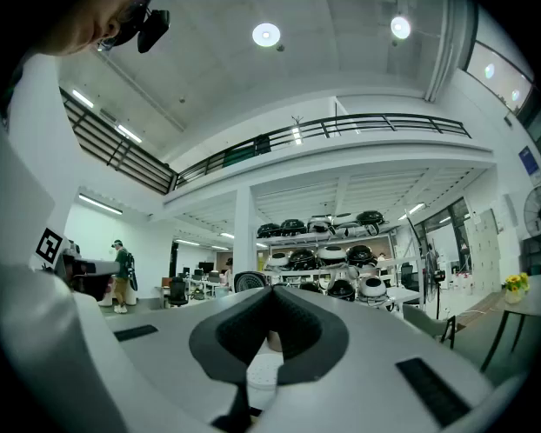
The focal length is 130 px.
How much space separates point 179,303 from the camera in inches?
116.00

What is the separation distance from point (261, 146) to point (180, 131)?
3354mm

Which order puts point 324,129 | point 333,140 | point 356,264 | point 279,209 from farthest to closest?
point 279,209, point 324,129, point 333,140, point 356,264

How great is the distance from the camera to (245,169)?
200.3 cm

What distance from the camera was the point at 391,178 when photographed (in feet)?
6.579

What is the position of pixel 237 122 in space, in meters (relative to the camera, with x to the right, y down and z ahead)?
(-0.953, -2.695, 3.256)

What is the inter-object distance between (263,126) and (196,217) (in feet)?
11.340

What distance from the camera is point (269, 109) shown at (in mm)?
2954

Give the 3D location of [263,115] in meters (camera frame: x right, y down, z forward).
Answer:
(-0.191, -2.873, 3.218)

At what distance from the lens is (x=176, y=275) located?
17.481ft

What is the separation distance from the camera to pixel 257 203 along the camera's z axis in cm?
310.6

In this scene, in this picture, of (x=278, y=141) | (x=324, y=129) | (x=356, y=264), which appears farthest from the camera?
(x=278, y=141)

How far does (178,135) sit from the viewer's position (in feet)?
11.931

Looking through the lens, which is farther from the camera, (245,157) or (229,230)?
(229,230)

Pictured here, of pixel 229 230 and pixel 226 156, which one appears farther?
pixel 229 230

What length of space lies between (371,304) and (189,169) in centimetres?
454.5

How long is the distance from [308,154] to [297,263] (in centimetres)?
145.9

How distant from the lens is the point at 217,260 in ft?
21.679

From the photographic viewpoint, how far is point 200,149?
13.499 feet

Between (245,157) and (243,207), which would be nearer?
(243,207)

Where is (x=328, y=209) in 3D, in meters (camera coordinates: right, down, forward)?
(1.544, -0.206, 3.334)

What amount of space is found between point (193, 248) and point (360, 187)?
7.433 m

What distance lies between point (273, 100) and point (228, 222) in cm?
379.0
